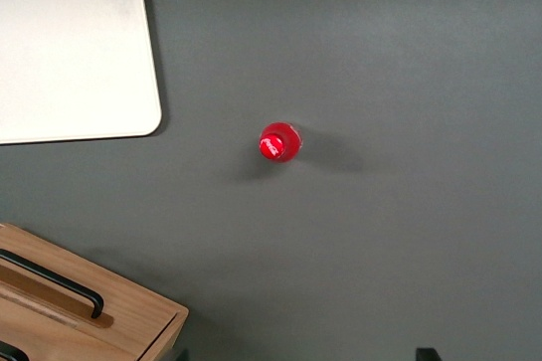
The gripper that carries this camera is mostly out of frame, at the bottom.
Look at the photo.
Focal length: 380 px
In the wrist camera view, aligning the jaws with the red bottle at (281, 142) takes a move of 0.038 m to the left and 0.107 m up.
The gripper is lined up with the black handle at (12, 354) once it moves 0.312 m to the left and 0.112 m down.
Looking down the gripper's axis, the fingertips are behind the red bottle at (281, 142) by 0.291 m.
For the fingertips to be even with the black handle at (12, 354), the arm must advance 0.223 m.
